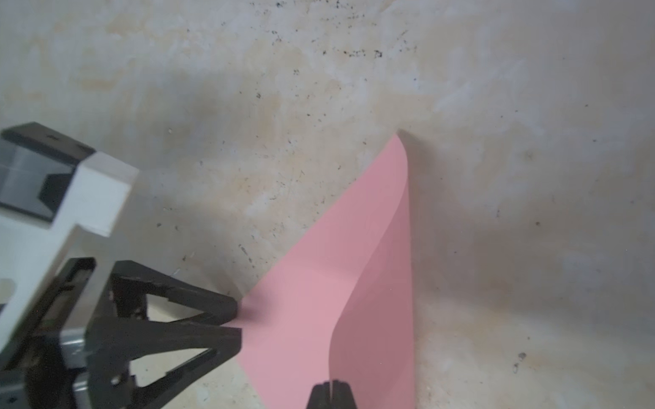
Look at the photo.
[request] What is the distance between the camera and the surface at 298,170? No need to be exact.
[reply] 8 inches
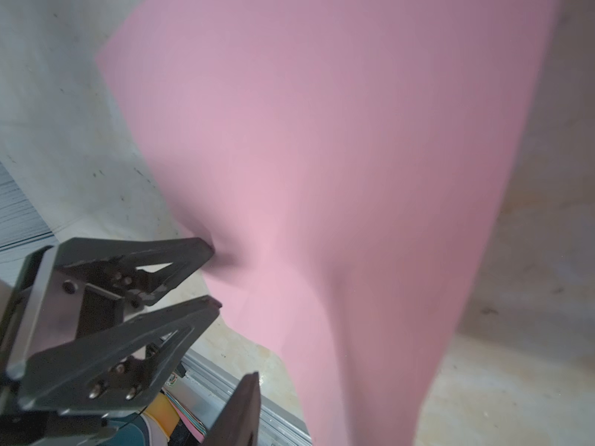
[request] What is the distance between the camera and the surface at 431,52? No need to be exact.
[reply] 3 inches
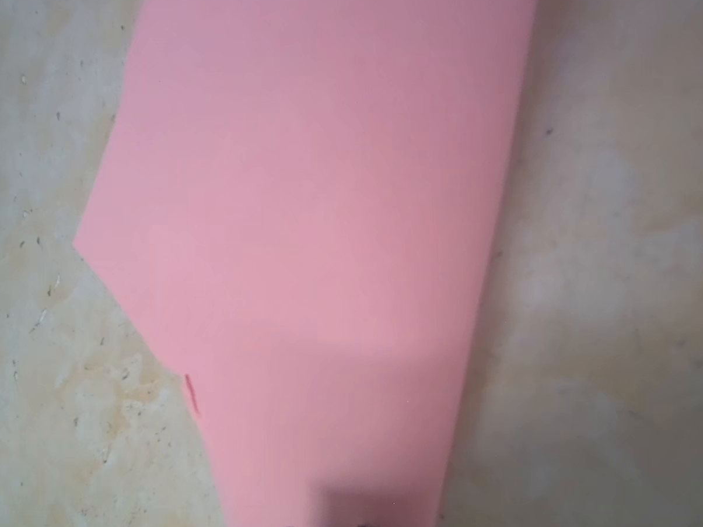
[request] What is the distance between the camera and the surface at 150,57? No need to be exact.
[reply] 6 inches
